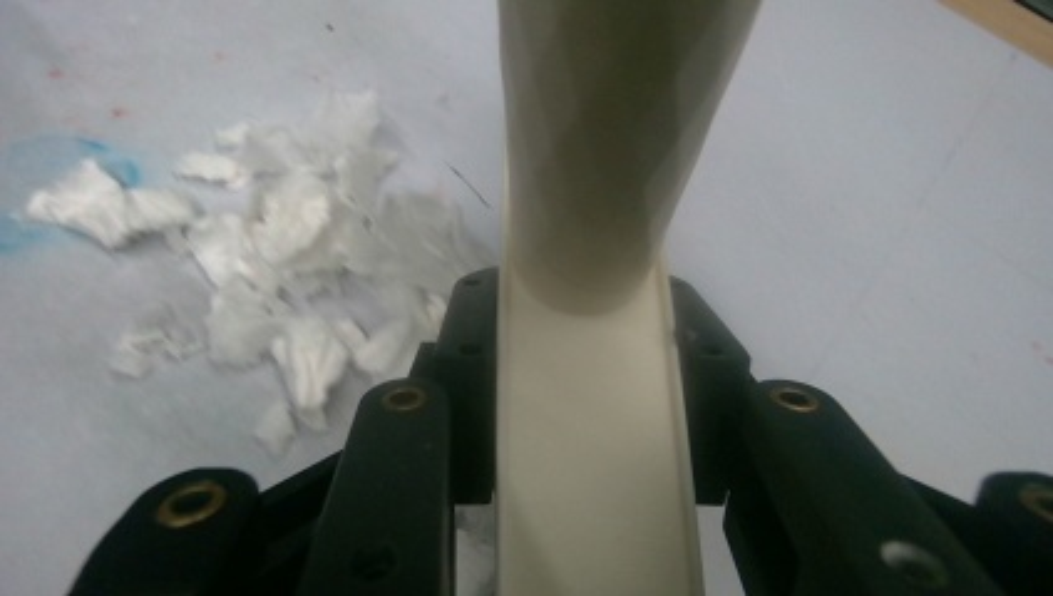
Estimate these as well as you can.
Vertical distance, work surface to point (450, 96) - 0.0 cm
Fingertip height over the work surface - 5.7 cm
